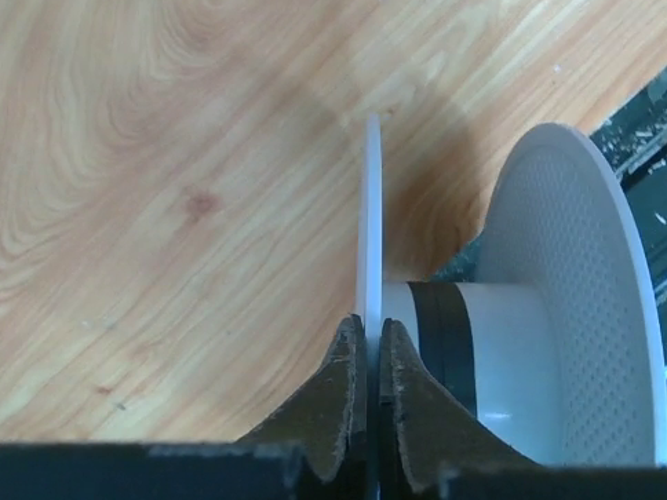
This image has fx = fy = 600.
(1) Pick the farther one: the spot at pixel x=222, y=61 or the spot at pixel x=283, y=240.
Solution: The spot at pixel x=283, y=240
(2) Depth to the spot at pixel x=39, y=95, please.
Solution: Around 26.4 centimeters
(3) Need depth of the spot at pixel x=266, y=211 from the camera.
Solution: Around 29.5 centimeters
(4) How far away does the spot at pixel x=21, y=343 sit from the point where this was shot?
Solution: Around 32.6 centimeters
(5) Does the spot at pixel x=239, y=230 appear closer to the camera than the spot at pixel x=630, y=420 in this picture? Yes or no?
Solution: No
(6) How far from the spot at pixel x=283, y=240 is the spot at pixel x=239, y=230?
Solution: Around 2.2 centimeters
